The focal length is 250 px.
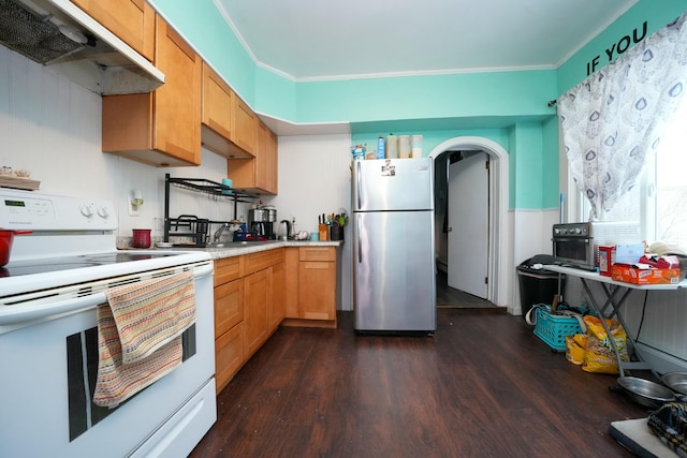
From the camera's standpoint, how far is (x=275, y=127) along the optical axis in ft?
9.37

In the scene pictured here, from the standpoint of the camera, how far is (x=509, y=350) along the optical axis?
2027mm

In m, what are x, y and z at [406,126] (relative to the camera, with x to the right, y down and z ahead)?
(0.72, -1.18, 2.88)

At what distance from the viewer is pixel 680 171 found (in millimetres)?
1686

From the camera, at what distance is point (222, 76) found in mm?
1970

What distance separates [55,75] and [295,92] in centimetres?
198

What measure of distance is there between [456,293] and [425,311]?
158 centimetres

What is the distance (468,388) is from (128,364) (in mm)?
1714

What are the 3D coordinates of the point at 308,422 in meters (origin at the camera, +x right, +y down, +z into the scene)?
(-0.18, 0.98, 1.29)

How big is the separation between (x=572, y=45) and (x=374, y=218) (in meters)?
2.41

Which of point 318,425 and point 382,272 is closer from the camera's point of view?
point 318,425

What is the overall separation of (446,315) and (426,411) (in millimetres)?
1626

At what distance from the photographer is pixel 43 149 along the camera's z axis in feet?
3.76

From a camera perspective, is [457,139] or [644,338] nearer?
[644,338]

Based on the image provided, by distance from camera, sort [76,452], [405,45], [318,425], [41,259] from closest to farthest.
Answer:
[76,452], [41,259], [318,425], [405,45]

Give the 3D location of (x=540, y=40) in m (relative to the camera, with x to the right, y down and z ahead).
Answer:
(1.76, -1.69, 2.26)

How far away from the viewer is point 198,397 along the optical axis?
3.64 ft

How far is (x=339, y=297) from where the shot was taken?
10.1 feet

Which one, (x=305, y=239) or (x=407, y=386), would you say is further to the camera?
(x=305, y=239)

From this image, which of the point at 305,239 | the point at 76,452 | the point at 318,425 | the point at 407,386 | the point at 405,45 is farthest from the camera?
the point at 305,239

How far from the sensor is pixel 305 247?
98.2 inches

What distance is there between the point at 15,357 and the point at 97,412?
11.3 inches

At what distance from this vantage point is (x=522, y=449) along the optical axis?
44.3 inches
